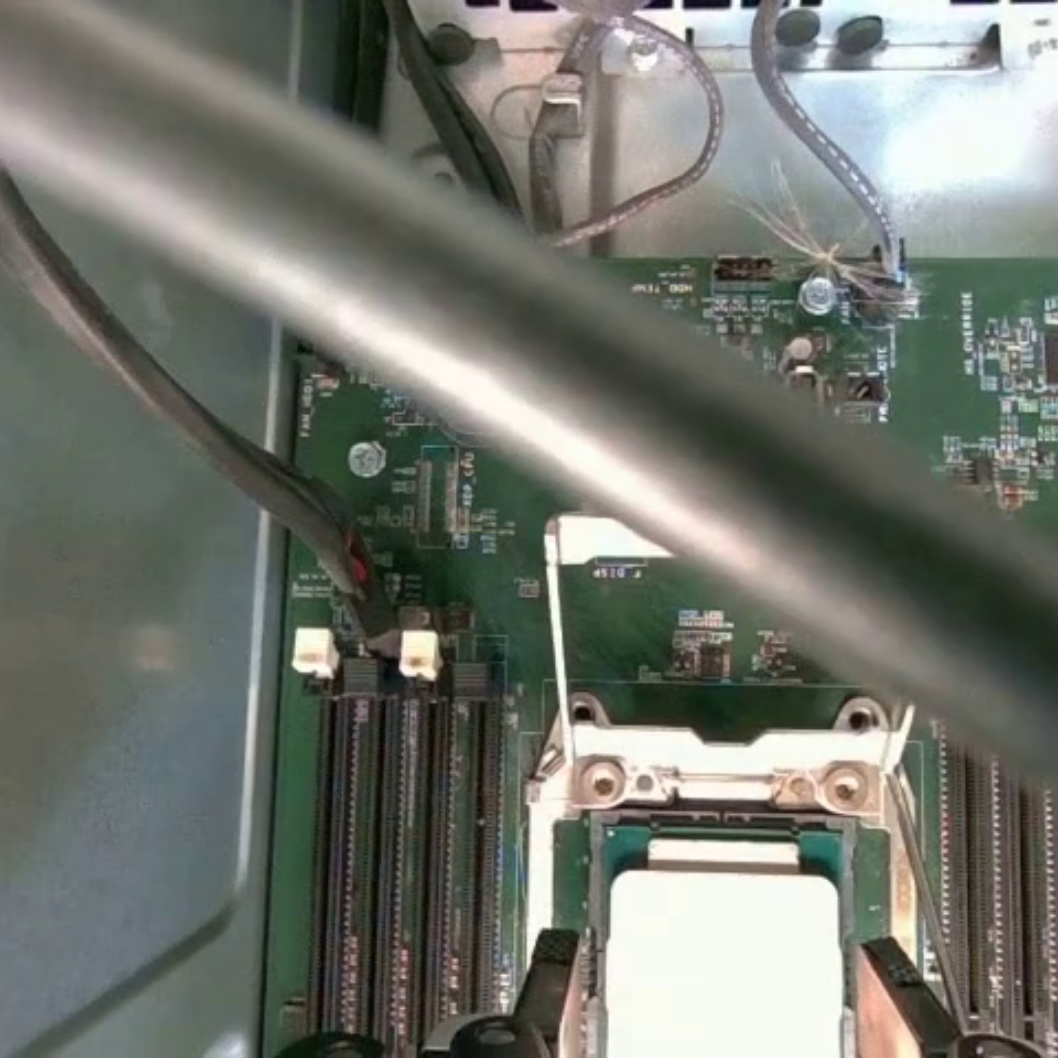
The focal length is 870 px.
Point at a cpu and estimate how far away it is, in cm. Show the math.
Location: (719, 959)
Edges: (607, 964), (840, 964)
Size in the image = 840 - 607 = 233 px
Actual size ≈ 4.3 cm
Distance = focal length * actual size / size in the image = 870 * 4.3 / 233 = 16.1 cm
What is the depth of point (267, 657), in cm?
17.5
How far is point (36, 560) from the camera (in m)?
0.11
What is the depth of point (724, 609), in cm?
17.6
